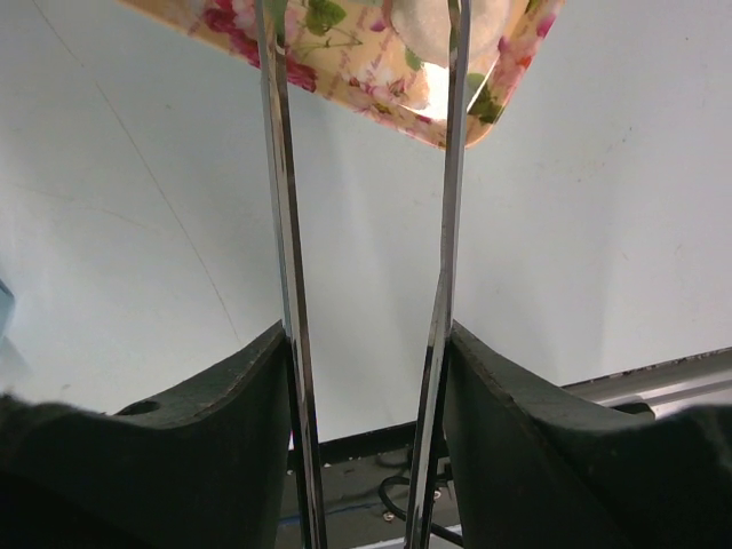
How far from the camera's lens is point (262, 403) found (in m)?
0.10

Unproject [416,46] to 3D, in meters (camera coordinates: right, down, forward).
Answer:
(0.021, -0.108, 0.207)

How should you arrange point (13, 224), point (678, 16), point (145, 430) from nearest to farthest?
point (145, 430)
point (678, 16)
point (13, 224)

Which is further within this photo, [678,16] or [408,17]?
[678,16]

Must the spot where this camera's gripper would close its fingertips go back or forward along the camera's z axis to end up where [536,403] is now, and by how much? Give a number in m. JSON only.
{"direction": "back", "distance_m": 0.072}

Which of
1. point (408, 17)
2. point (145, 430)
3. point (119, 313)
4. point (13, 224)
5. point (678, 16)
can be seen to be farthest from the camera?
point (119, 313)

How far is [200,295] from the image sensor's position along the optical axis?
28.5 centimetres

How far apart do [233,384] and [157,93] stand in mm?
198

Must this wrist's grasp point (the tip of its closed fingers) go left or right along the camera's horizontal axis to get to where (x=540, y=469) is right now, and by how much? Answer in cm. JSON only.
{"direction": "right", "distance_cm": 2.3}

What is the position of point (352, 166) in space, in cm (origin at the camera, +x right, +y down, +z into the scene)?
(-1.0, -6.2, 25.1)

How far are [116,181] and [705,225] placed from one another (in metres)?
0.36

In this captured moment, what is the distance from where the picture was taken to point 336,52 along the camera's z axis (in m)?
0.22

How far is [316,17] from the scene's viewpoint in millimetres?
211

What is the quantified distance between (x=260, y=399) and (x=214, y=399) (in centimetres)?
1.5

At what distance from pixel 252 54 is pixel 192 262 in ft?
0.42

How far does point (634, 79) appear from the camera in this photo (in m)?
0.24

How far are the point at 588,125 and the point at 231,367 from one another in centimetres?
23.7

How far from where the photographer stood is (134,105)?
228 mm

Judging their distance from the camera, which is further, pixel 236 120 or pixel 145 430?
pixel 236 120

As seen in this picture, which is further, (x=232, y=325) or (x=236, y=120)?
(x=232, y=325)

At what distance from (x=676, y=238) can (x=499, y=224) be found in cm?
12.0

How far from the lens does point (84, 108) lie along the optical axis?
227 mm

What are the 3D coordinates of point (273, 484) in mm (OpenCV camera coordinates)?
(-23, 49, 106)

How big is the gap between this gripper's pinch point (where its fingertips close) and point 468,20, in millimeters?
135

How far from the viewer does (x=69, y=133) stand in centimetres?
23.3

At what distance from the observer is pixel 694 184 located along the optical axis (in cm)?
26.8

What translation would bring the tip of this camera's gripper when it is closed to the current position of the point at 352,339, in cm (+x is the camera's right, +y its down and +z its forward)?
(-1.1, 2.6, 16.0)
